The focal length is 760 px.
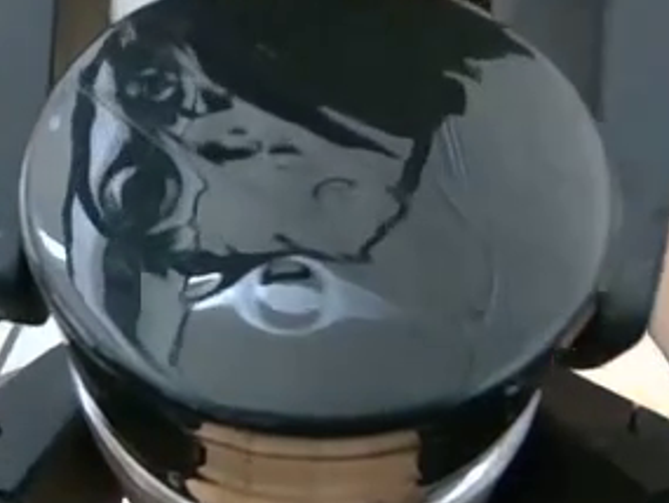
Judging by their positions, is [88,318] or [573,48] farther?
[573,48]

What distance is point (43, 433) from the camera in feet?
0.216

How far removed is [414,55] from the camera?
2.50 inches

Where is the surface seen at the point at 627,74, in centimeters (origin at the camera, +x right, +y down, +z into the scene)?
(2.5, -1.6, 7.1)

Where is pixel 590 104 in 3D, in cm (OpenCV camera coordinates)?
(2.3, -1.3, 7.3)

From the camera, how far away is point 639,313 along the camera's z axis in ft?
0.236

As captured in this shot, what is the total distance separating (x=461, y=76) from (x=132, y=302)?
0.032 m

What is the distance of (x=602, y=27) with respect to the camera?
7.3 cm

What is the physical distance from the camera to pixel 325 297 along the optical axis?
0.051 meters

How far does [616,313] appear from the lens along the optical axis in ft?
0.234

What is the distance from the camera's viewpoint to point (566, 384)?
8.5 cm

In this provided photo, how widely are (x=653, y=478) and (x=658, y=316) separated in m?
0.323

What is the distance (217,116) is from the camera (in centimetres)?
5.8

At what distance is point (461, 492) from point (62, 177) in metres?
0.042

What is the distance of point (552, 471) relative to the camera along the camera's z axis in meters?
0.077

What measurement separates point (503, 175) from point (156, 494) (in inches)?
1.55

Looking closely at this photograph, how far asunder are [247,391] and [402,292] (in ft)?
0.039

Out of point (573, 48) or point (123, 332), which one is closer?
point (123, 332)

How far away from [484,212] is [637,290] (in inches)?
0.88

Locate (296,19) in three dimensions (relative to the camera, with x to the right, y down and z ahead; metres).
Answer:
(-0.003, -0.020, 0.065)
